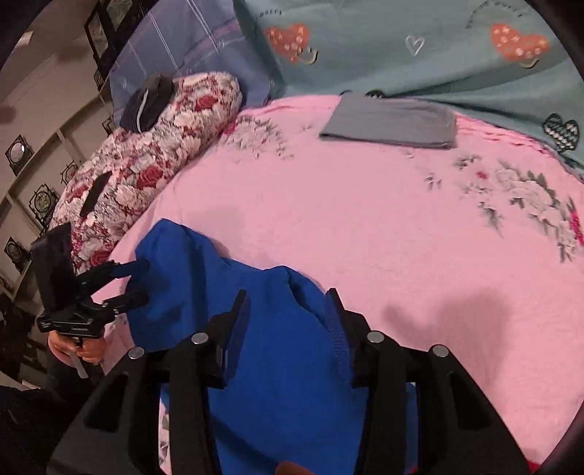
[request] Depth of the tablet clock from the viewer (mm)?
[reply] I can't answer that: there isn't a tablet clock in the photo.
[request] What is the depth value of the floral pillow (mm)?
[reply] The depth is 473 millimetres.
